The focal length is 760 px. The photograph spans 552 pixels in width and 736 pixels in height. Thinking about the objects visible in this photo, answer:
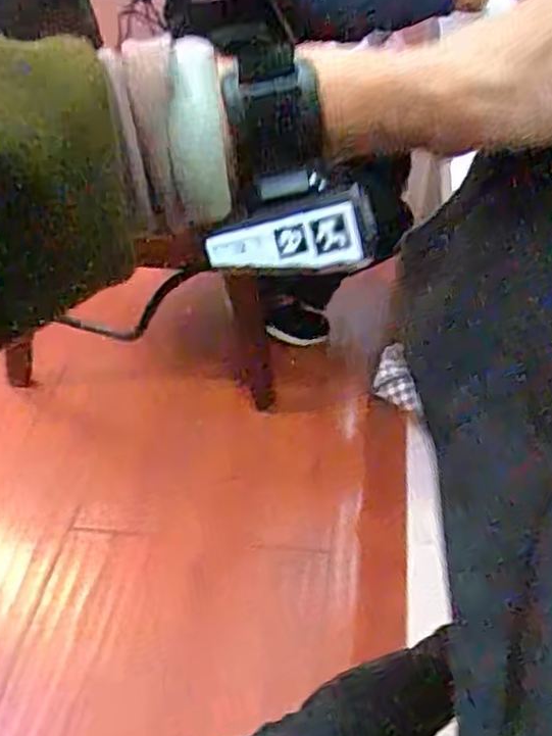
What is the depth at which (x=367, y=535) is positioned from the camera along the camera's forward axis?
136.8 cm

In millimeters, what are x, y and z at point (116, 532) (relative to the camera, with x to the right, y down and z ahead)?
(-287, 298, 1412)

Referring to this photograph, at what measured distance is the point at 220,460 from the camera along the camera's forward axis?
4.839ft

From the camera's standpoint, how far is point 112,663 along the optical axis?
4.290ft

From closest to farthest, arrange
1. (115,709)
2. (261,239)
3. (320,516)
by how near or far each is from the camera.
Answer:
(261,239) < (115,709) < (320,516)

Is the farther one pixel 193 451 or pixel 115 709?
pixel 193 451

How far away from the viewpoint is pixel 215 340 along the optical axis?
58.95 inches

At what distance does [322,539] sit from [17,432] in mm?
619

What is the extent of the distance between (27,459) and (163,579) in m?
0.354

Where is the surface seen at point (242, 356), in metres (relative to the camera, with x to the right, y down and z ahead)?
(-0.065, -0.022, 1.484)

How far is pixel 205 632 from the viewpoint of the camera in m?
1.339

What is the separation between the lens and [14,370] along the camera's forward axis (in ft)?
4.892

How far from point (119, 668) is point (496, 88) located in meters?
1.241

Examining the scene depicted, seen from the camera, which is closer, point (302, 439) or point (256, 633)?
point (256, 633)

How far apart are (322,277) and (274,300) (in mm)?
106

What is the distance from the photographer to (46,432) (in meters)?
1.499

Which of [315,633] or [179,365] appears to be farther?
[179,365]

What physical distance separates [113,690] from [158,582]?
0.189 m

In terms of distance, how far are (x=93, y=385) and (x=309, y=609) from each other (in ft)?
1.947

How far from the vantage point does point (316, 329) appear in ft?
5.083

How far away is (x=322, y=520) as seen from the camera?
1401mm

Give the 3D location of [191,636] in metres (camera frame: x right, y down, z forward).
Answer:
(-0.144, 0.461, 1.336)

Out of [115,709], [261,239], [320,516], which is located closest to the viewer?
[261,239]
